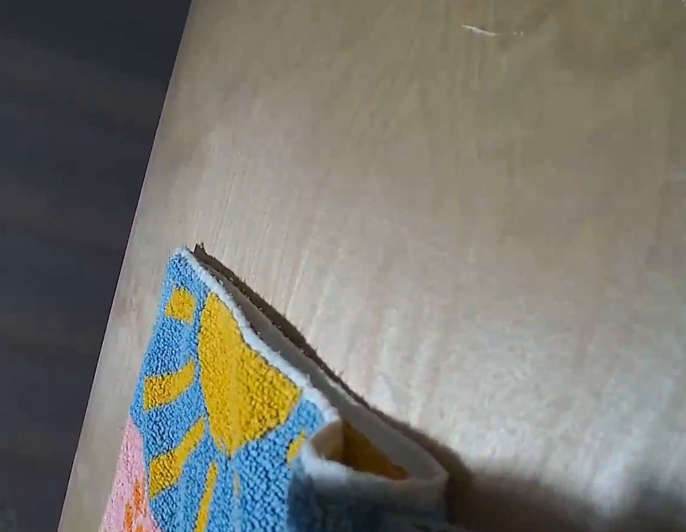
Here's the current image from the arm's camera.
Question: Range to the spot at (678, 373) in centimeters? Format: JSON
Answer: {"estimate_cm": 9.5}

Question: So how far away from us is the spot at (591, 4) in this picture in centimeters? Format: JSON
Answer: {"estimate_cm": 13.1}

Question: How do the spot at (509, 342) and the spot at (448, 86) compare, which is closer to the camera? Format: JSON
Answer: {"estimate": "spot at (509, 342)"}

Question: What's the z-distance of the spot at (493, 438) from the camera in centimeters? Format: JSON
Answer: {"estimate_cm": 12.3}

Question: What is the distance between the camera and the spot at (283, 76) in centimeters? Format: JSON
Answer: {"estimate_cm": 28.2}

